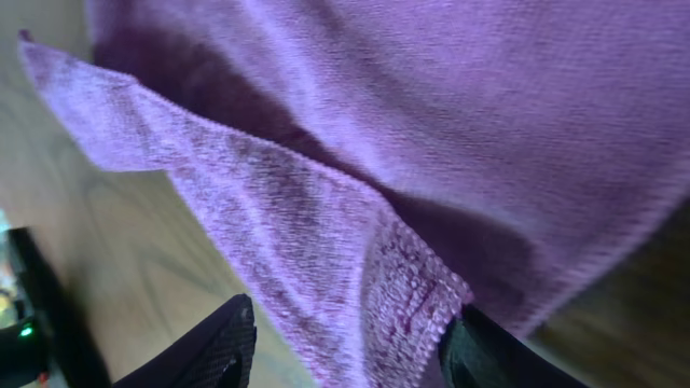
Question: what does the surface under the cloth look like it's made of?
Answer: wood, going by the grain

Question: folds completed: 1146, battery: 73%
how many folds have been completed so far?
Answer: 1146 folds

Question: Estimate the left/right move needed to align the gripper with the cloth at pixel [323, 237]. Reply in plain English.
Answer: Roughly 6 mm left for the cloth at pixel [323, 237].

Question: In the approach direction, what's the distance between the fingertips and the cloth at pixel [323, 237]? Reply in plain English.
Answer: 33 mm or so.

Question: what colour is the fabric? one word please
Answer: purple

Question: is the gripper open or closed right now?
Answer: it looks mostly closed, with the fabric pinched between its fingers.

